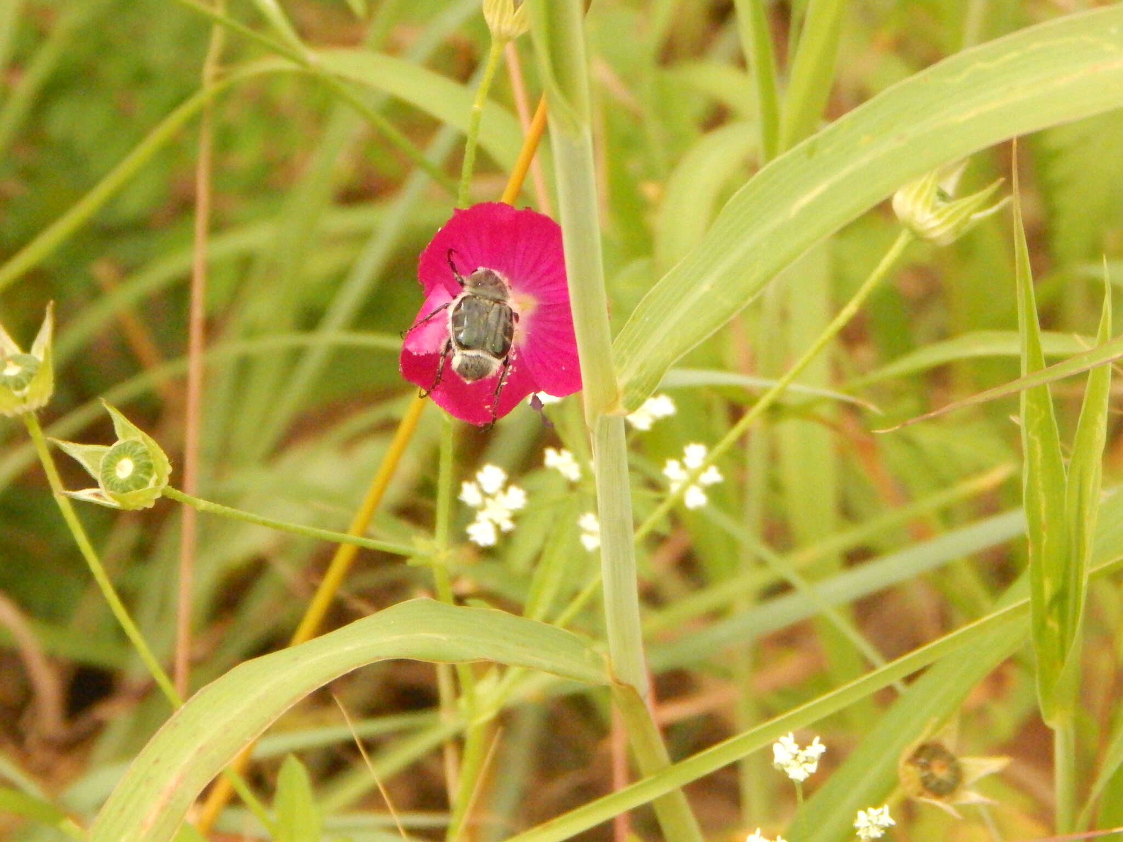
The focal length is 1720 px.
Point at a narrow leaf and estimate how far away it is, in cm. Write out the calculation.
Location: (1040, 492)
Opposite edges: (1017, 186), (1054, 716)
Size in pixels = √((1054 - 1017)² + (716 - 186)²) = 531 px
True size ≈ 5.2 cm
Depth = focal length × true size / size in pixels = 1720 × 5.2 / 531 = 16.8 cm
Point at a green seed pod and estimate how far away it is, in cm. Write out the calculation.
Location: (123, 467)
Opposite edges: (56, 441), (166, 485)
Size in pixels = √((166 - 56)² + (485 - 441)²) = 118 px
True size ≈ 1.1 cm
Depth = focal length × true size / size in pixels = 1720 × 1.1 / 118 = 16.0 cm
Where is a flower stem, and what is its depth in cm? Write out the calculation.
Location: (784, 380)
Opposite edges: (636, 539), (912, 236)
Size in pixels = √((912 - 636)² + (539 - 236)²) = 410 px
True size ≈ 4.3 cm
Depth = focal length × true size / size in pixels = 1720 × 4.3 / 410 = 18.0 cm
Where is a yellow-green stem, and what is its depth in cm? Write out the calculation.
Location: (97, 565)
Opposite edges: (22, 416), (173, 706)
Size in pixels = √((173 - 22)² + (706 - 416)²) = 327 px
True size ≈ 3.4 cm
Depth = focal length × true size / size in pixels = 1720 × 3.4 / 327 = 17.9 cm
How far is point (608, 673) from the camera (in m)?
0.169
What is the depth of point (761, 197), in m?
0.157
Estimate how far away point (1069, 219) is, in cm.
26.1
